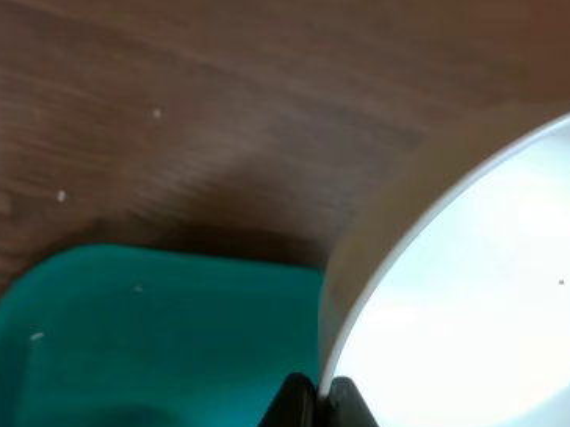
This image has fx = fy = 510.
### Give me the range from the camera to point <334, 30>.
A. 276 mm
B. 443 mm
A

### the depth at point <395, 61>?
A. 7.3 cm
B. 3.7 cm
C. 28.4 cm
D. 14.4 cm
C

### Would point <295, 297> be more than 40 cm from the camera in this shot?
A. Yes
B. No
B

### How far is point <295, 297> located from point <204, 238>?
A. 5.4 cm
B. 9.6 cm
A

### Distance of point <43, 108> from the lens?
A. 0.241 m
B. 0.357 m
A

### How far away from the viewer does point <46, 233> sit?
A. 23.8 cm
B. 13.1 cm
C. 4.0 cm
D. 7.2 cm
A

